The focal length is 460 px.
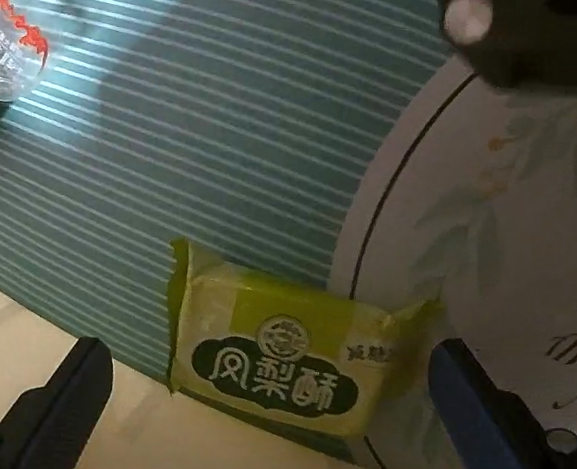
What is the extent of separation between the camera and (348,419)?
125 millimetres

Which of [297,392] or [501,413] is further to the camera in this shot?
[297,392]

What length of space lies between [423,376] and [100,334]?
100mm

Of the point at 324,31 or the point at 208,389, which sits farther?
the point at 208,389

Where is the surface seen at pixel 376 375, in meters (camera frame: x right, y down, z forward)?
(0.024, 0.039, 0.120)

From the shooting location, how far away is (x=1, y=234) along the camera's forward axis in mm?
134

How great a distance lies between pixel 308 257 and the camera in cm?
11.8

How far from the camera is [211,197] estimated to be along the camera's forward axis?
0.386ft

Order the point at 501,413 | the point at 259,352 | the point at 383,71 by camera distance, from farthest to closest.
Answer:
the point at 259,352 > the point at 383,71 > the point at 501,413

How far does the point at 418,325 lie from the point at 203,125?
3.01 inches

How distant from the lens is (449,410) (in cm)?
10.0

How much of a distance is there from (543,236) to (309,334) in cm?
6.7

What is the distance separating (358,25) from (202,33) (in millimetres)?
39

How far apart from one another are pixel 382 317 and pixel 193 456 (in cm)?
6.5

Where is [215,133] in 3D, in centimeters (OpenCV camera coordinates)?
(-1.8, -2.6, 11.3)

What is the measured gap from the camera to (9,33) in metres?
0.114

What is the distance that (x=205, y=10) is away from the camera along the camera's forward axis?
105mm

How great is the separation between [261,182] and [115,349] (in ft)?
0.242

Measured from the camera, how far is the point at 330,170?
111 millimetres

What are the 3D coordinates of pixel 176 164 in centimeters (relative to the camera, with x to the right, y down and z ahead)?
(-2.9, -1.8, 11.7)

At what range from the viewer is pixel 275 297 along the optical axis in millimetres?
117

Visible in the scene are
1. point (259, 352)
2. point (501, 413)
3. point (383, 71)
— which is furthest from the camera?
point (259, 352)
